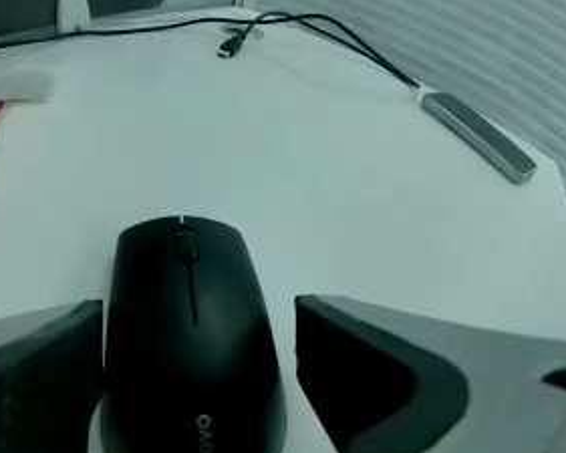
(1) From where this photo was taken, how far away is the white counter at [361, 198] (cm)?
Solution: 20.5
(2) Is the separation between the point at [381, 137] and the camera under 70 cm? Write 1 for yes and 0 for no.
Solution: 1
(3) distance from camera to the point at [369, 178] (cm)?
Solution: 22.2
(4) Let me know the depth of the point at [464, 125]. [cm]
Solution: 31.5
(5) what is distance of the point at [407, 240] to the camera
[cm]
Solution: 19.2
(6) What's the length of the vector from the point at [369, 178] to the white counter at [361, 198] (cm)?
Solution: 2.6
